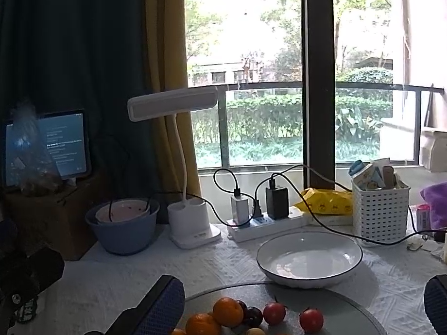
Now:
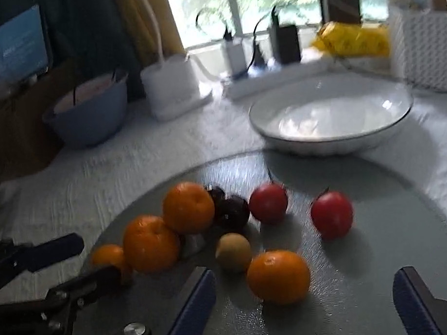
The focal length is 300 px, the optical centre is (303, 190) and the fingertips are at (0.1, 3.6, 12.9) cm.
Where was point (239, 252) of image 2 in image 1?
out of view
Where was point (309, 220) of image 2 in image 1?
[298, 323]
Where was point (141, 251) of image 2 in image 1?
[200, 332]
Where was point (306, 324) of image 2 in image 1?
out of view
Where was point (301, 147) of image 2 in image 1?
[291, 282]
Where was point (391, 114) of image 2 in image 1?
[349, 263]
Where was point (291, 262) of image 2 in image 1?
out of view
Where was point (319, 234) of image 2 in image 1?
[304, 331]
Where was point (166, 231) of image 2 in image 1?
[214, 323]
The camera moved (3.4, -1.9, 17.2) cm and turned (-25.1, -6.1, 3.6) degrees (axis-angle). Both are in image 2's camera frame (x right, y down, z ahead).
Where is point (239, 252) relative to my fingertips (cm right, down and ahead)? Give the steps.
In image 1: out of view, so can't triangulate
Estimated depth ≈ 18.9 cm
Right of the camera ≈ -4.2 cm
Down from the camera ≈ 4.1 cm
From the fingertips = (right, down, depth) − fingertips = (-4.2, 4.1, 18.9) − (0.1, 3.6, 12.9) = (-4.3, 0.5, 6.0) cm
Is that point where the fingertips would close? no
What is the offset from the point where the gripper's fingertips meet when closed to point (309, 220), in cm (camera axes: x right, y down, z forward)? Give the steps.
In image 1: (298, 323)
Lens distortion: too large to triangulate
Estimated depth ≈ 22.6 cm
Right of the camera = (x − centre x) × depth / focal length = (309 − 303) × 22.6 / 300 = 0.5 cm
Down from the camera = (y − centre y) × depth / focal length = (220 − 190) × 22.6 / 300 = 2.3 cm
From the fingertips = (right, down, depth) − fingertips = (0.5, 2.3, 22.6) − (0.1, 3.6, 12.9) = (0.4, -1.3, 9.7) cm
Is that point where the fingertips would close? no
